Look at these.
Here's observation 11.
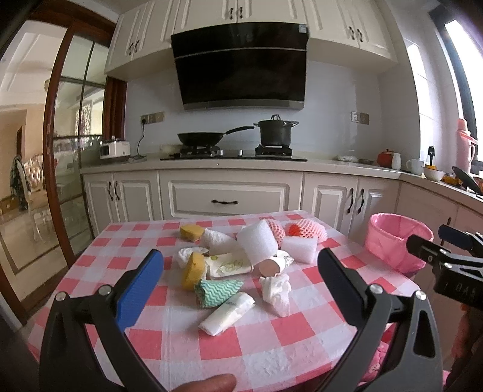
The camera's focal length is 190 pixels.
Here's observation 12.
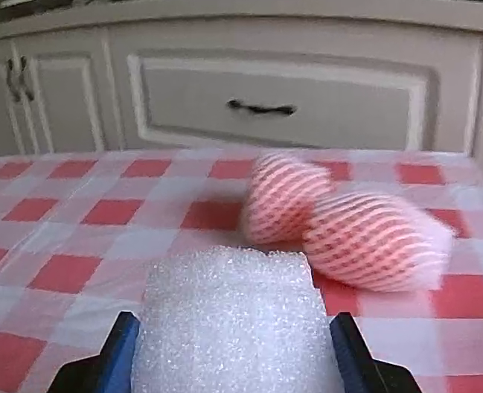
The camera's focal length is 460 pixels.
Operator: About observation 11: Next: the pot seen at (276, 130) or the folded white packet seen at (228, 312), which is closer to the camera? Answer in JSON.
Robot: {"answer": "folded white packet"}
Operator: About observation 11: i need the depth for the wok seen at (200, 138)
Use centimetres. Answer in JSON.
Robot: {"answer_cm": 105.9}
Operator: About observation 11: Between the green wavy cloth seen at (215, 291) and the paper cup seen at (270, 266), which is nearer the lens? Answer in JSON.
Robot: {"answer": "green wavy cloth"}
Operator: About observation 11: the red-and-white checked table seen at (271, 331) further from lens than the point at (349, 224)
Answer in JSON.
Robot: {"answer": false}
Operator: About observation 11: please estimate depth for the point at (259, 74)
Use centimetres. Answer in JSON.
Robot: {"answer_cm": 104.5}
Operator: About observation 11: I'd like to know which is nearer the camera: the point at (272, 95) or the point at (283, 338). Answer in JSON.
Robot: {"answer": "point at (283, 338)"}
